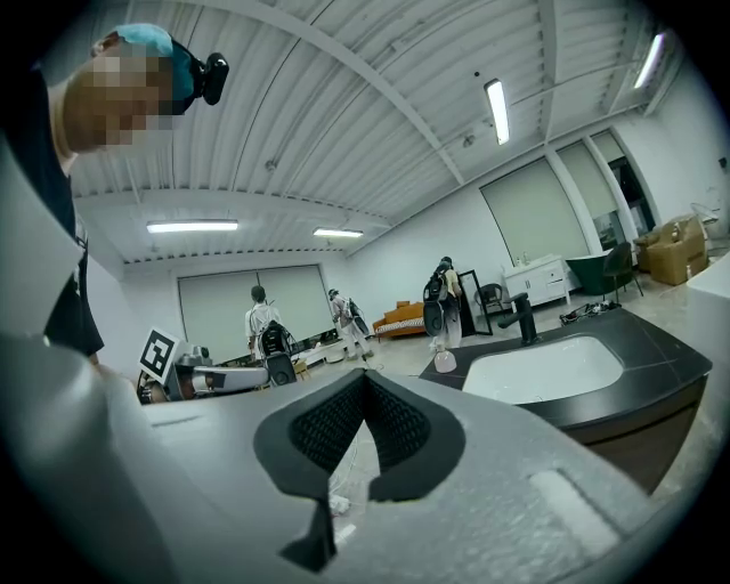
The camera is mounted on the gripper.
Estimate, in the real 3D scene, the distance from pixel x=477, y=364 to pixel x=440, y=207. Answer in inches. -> 144.2
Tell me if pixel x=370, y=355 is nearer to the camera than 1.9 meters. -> nope
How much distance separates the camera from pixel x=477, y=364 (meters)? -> 0.516
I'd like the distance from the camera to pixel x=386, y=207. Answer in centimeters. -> 336.9
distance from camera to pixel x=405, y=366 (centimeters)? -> 238.2
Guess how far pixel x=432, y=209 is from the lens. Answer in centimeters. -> 344.5
